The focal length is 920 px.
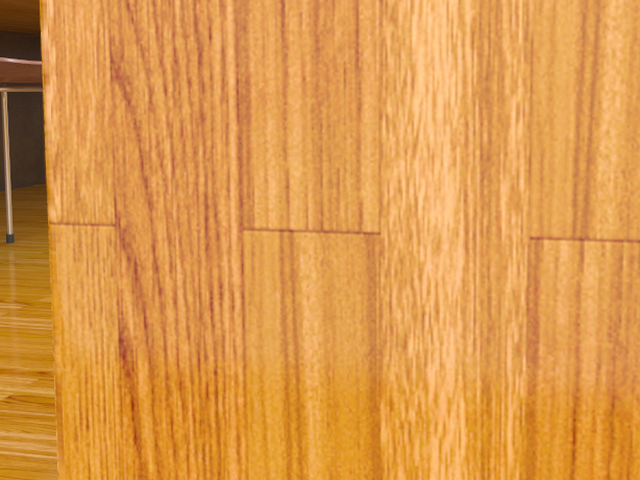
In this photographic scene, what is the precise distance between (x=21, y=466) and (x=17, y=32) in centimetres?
271

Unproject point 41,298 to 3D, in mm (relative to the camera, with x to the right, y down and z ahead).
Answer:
(-461, 96, 1525)

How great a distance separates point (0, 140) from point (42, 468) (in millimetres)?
2559

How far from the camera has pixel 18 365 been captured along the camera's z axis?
116 centimetres

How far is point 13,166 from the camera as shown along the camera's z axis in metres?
3.27

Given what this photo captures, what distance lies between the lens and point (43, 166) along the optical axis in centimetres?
347

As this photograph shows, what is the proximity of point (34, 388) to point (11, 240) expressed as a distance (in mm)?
1104

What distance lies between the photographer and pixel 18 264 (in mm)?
1832

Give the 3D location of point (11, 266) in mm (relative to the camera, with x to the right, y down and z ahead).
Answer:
(-605, 51, 1810)

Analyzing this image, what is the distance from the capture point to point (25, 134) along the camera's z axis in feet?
11.0

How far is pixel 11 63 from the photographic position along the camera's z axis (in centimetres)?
161

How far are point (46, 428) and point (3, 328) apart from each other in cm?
44

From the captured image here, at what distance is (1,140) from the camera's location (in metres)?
3.19

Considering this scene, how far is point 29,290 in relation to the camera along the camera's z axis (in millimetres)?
1590

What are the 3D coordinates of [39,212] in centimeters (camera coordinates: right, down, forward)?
(-81, -8, 263)

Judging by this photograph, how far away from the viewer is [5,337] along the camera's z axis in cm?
129

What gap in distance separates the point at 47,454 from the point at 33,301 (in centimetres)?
68
